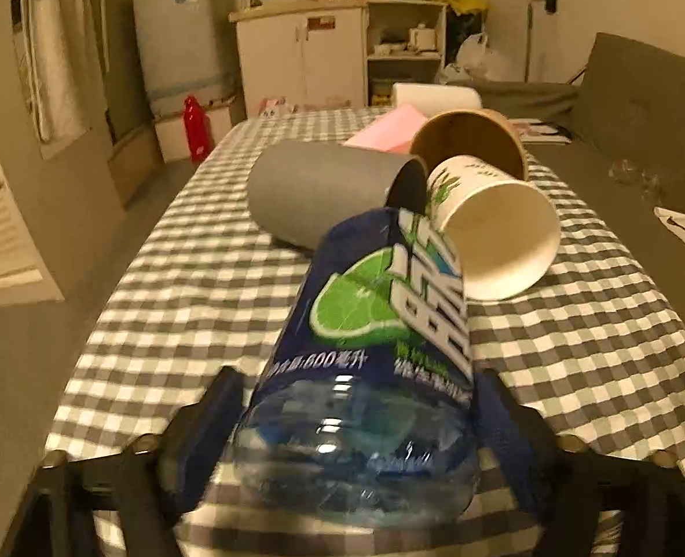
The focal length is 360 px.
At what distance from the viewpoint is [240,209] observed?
0.958 ft

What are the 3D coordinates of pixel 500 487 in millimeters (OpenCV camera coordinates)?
(60, 81, 110)

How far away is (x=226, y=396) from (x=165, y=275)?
0.556 feet

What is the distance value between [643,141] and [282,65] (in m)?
1.786

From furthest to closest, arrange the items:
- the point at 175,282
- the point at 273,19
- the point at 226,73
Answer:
the point at 226,73 → the point at 273,19 → the point at 175,282

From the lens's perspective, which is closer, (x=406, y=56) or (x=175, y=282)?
(x=175, y=282)

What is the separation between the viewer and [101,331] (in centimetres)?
19.0

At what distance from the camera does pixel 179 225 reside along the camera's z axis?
0.280 metres

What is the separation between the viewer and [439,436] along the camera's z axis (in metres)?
0.079

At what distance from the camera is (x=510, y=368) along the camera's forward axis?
0.155 m

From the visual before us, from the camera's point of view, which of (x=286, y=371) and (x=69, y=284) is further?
(x=69, y=284)

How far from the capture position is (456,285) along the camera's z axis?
4.96 inches

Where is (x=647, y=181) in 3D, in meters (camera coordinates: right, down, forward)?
(0.856, -0.275, 0.705)

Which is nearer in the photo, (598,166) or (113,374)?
(113,374)

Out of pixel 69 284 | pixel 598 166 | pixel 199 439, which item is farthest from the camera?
pixel 69 284

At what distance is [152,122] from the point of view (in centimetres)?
173.1

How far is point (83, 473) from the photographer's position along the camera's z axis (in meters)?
0.060

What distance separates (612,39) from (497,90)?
518mm

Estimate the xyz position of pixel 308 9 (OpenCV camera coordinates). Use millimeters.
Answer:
(-201, -1463, 1538)

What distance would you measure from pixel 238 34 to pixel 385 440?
213.8 cm

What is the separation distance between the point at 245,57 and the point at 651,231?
2.019 meters

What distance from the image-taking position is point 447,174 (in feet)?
0.661

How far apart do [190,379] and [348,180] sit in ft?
0.430
